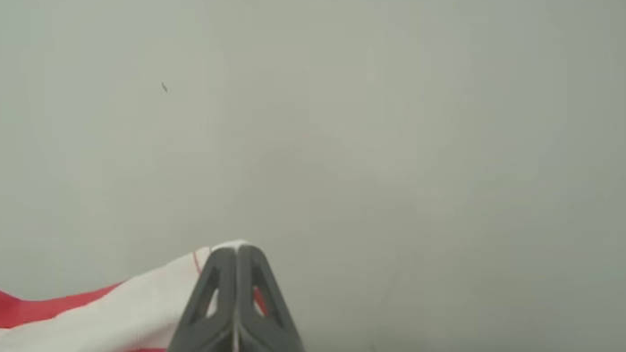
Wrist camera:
Operator: How far from the camera would you say point (x=433, y=242) is?
Robot: 0.399 m
Operator: Please estimate how far point (x=368, y=70) lies from point (x=328, y=23).
Robot: 0.046 m
Operator: Estimate depth: point (x=122, y=71).
Robot: 0.431 m
Operator: which one is more distant point (x=302, y=144) or point (x=293, y=277)
Robot: point (x=293, y=277)
Operator: How far is point (x=302, y=144) to point (x=122, y=71)?
Robot: 0.195 m
Operator: in the picture how much farther away point (x=165, y=112) is than point (x=368, y=70)
Robot: 0.072 m
Operator: What's the range from the camera to point (x=328, y=23)?
Robot: 0.357 m
